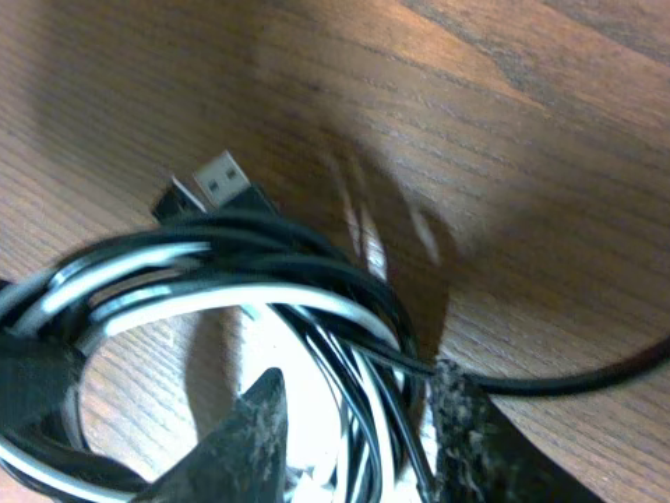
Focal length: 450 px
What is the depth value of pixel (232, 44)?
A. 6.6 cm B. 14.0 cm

B

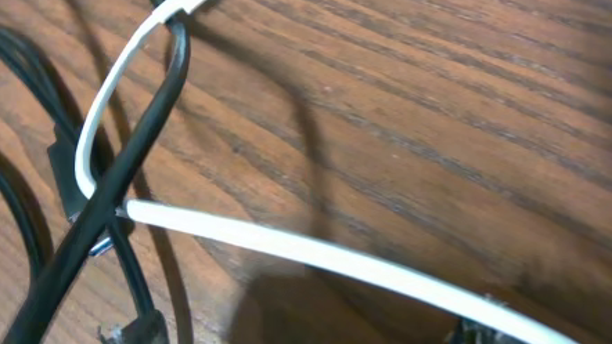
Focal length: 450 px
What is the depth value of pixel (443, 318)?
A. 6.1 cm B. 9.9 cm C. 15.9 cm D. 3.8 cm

B

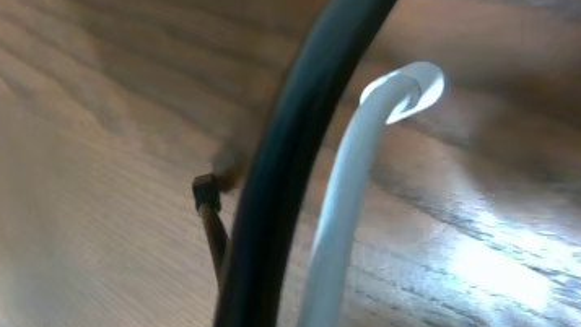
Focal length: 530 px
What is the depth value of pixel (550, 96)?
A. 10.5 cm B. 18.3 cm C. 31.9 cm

A

